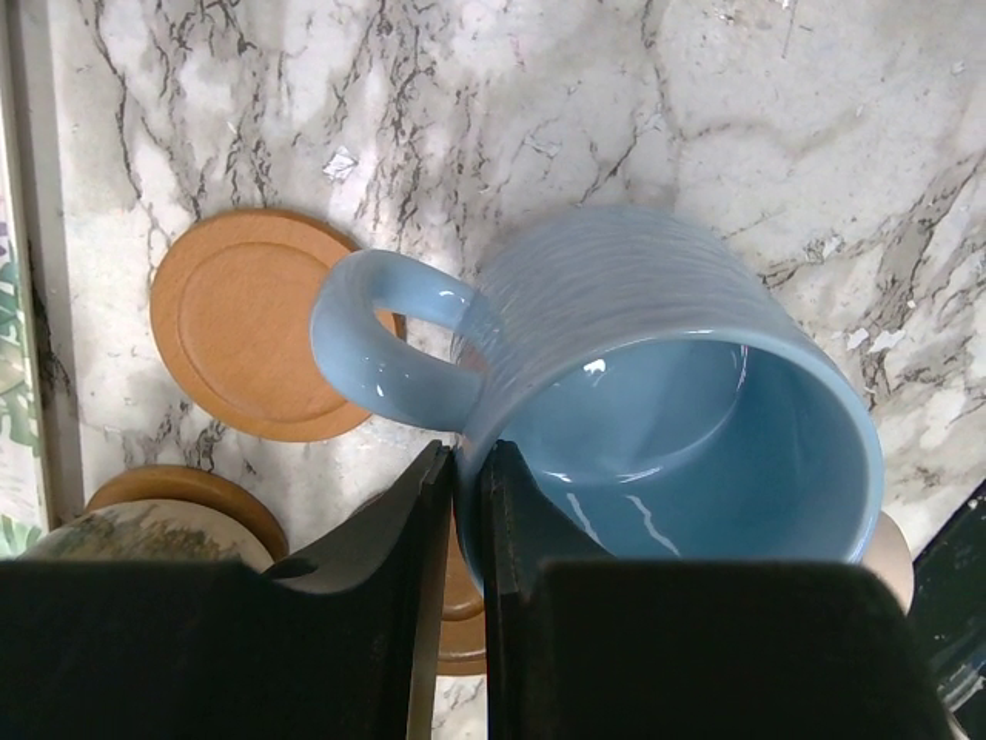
the leaf-print tray at 22,450 distance from fingertips (cm) = 21
the light blue cup at 669,407 depth along approach from the gripper tips (cm) = 3
the light blue cup at 669,407 left/right from fingers (cm; count right as positive) = +6
